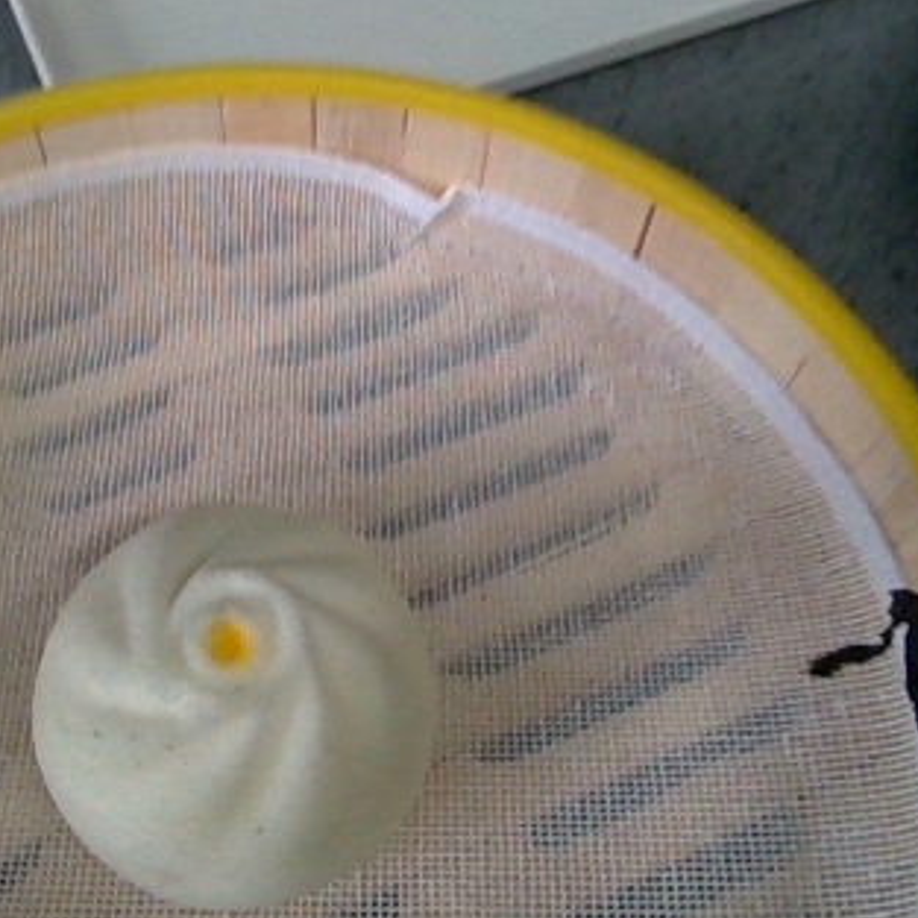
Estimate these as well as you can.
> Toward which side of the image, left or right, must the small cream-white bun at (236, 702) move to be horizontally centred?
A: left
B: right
B
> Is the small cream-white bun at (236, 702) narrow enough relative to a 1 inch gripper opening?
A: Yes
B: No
B
